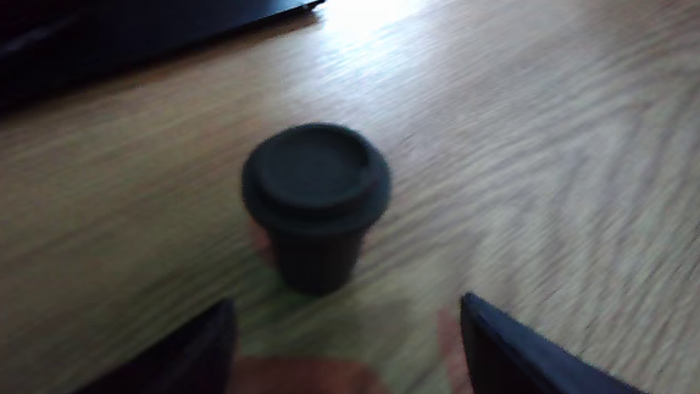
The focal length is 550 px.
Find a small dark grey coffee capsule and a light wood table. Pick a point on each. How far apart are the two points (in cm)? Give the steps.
Small dark grey coffee capsule: at (316, 200), depth ≈ 12.2 cm
Light wood table: at (539, 114), depth ≈ 21.0 cm
Offset in the image plane ≈ 8.9 cm
Depth offset = 21.0 - 12.2 = 8.8 cm
Distance = √(offset in the image plane² + depth offset²) = √(8.9² + 8.8²) = 12.5 cm
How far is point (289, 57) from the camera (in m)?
0.228
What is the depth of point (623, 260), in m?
0.165
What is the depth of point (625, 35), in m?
0.248
